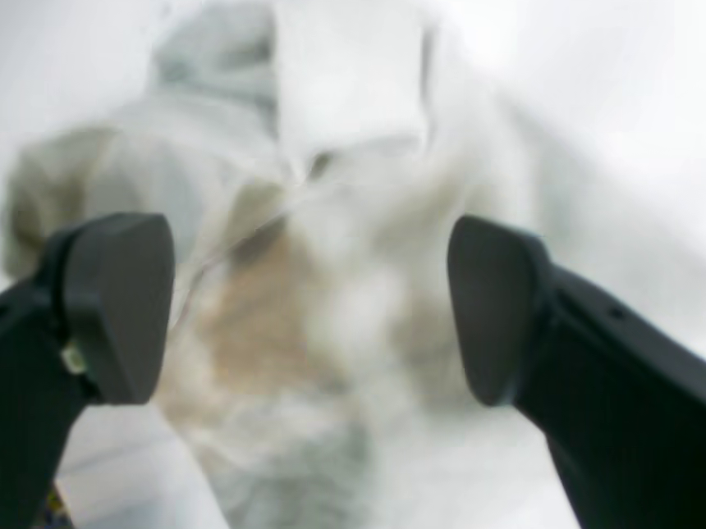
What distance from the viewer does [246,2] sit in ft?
0.825

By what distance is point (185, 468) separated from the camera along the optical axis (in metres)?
0.213

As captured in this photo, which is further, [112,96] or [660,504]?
[112,96]

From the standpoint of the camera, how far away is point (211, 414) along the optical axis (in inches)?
8.20

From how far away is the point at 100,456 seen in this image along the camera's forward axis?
0.717 feet

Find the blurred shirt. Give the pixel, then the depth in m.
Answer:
[259,344], 0.209 m

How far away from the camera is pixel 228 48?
24.4 cm

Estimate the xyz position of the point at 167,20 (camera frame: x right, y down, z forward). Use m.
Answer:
(-0.109, -0.143, 0.255)

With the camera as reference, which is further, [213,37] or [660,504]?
[213,37]

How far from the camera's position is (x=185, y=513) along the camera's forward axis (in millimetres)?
210

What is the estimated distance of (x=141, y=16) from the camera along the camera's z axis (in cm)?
25.8

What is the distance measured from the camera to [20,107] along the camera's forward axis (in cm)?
25.6

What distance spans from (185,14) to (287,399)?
22.5 centimetres

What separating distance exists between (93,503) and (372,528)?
14.2cm

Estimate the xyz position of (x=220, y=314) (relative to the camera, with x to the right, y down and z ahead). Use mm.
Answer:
(-64, 24, 211)

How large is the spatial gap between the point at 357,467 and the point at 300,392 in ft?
0.138
